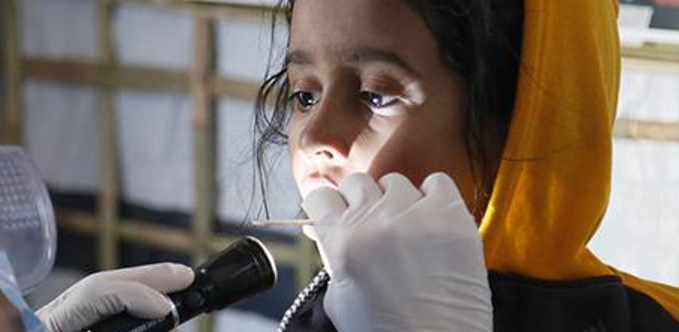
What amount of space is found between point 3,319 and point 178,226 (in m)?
2.33

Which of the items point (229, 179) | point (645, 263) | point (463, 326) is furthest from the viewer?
point (229, 179)

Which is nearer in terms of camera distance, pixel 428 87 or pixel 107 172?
pixel 428 87

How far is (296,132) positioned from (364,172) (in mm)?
92

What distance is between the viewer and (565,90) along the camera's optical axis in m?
1.31

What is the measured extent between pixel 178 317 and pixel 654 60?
44.5 inches

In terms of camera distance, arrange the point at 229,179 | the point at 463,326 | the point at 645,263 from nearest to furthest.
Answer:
the point at 463,326 → the point at 645,263 → the point at 229,179

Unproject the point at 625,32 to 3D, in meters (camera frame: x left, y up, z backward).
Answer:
(-0.41, 0.19, -2.09)

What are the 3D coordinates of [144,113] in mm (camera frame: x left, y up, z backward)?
(454, 123, -3307)

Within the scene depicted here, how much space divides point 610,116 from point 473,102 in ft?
0.43

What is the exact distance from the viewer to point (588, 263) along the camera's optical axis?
134 centimetres

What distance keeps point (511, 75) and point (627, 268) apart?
113cm

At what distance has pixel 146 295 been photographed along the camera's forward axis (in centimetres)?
126

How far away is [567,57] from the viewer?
1.31 meters

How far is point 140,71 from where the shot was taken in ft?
10.7

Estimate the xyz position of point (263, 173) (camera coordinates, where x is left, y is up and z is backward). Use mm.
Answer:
(89, -9, -1658)

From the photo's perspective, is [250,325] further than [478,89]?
Yes

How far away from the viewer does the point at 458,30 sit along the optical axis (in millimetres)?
1311

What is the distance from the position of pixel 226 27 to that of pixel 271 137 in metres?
1.46

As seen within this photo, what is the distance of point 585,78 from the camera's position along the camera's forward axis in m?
1.32

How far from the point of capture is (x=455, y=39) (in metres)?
1.31

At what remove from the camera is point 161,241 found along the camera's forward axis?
3317 millimetres

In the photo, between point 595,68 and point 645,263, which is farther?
point 645,263
